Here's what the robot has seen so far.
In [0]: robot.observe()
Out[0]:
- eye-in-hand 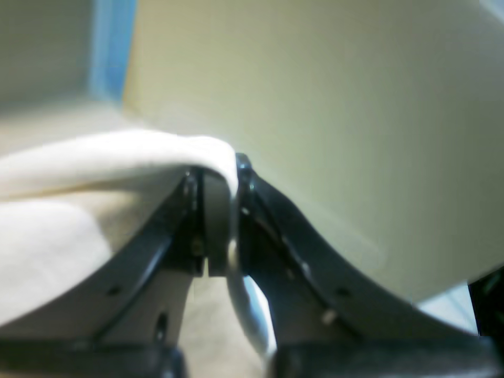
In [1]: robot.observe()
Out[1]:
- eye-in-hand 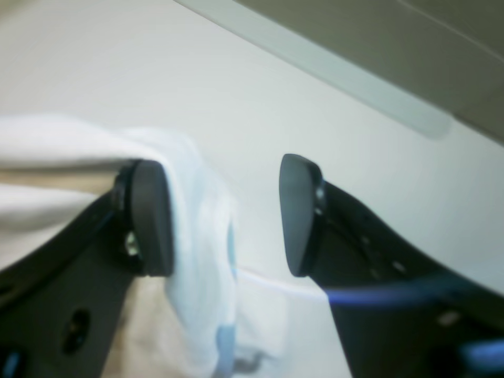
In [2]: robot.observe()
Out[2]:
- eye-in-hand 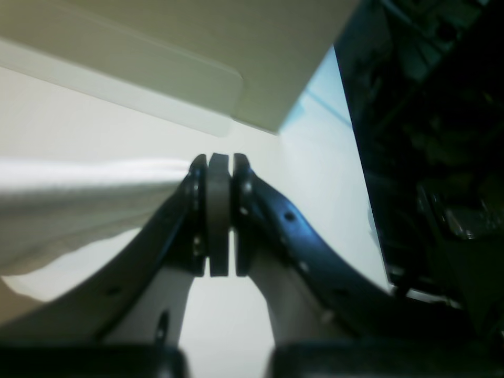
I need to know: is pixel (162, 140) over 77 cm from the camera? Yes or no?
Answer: No
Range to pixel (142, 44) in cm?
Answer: 44.9
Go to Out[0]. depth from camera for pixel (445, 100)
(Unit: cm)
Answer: 36.6
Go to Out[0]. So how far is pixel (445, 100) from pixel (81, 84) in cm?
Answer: 65.2
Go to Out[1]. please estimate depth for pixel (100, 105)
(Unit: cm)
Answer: 32.4
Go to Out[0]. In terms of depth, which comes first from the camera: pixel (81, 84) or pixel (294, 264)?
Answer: pixel (294, 264)
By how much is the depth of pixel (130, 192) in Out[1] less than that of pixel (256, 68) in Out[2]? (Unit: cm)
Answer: 39.6
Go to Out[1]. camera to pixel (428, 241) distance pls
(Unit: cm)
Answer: 34.4
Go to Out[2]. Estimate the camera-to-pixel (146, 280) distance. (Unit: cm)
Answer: 6.1
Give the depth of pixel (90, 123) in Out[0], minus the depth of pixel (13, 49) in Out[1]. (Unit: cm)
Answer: 23.1
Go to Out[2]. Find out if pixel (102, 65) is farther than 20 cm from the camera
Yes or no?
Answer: Yes
